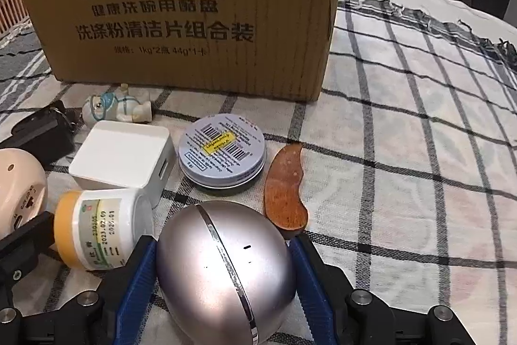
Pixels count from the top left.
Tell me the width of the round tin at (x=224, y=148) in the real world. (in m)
I'd say 0.048 meters.
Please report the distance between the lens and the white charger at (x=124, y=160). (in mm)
Maybe 156 millimeters.
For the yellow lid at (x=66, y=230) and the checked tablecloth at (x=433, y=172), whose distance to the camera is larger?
I think the checked tablecloth.
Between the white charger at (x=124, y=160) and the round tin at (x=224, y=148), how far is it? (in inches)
Approximately 2.2 inches.
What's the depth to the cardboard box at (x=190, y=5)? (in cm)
It's 15.7 centimeters away.
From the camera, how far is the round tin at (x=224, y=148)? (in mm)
It's roughly 161 millimeters from the lens.
